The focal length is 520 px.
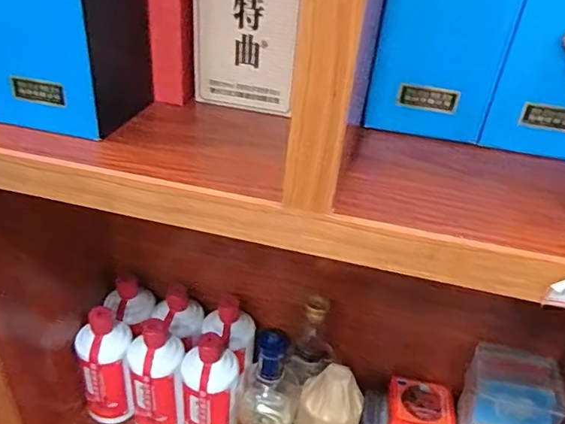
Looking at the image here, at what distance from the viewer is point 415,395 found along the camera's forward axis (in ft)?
2.419

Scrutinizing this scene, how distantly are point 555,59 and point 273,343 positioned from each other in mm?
406

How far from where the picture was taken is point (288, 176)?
33.7cm

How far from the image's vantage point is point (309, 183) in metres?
0.336

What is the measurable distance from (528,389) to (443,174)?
0.374 meters

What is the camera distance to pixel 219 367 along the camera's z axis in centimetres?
65.7

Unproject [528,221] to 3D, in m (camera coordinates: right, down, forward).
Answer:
(0.168, 0.008, 0.371)

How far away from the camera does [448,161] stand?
44.6cm

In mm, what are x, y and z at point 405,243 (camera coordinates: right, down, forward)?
(79, 22, 345)

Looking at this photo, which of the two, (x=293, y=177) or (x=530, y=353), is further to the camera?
(x=530, y=353)

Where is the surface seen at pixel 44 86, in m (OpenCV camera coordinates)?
(-0.186, -0.096, 0.407)

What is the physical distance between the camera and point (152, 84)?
1.630ft

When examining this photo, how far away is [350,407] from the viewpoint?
61.7 centimetres

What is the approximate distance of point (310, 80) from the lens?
307mm

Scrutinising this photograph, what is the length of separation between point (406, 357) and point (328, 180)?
0.507m

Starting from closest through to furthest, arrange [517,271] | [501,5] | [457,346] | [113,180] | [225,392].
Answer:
[517,271], [113,180], [501,5], [225,392], [457,346]

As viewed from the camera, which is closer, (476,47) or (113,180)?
(113,180)

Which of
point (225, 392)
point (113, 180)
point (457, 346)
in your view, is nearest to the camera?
point (113, 180)

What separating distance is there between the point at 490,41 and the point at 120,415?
67.4 cm

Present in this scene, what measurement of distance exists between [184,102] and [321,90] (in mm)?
233

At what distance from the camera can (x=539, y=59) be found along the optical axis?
0.429 meters

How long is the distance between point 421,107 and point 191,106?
21.1cm

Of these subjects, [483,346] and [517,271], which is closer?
[517,271]
